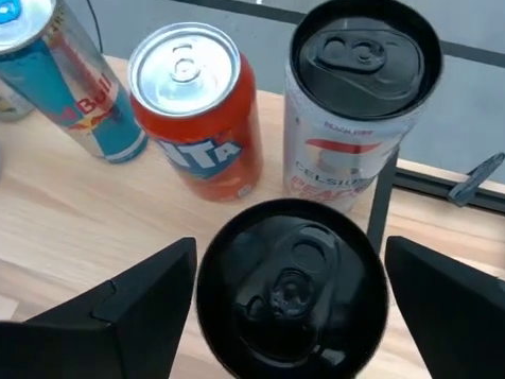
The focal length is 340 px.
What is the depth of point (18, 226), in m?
0.271
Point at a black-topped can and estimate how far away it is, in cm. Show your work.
Pixel: (365, 54)
Opposite edges: (286, 80), (417, 120)
Size in pixels = √((417 - 286)² + (120 - 80)²) = 137 px
Physical size ≈ 4.9 cm
Depth = focal length · physical size / size in pixels = 340 · 4.9 / 137 = 12.2 cm
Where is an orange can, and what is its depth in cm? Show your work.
Pixel: (191, 72)
Opposite edges: (137, 118), (256, 106)
Size in pixels = √((256 - 137)² + (118 - 106)²) = 120 px
Physical size ≈ 5.9 cm
Depth = focal length · physical size / size in pixels = 340 · 5.9 / 120 = 16.7 cm
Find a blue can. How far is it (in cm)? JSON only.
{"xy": [23, 34], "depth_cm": 16.2}
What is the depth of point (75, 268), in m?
0.258
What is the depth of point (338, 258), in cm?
9.8
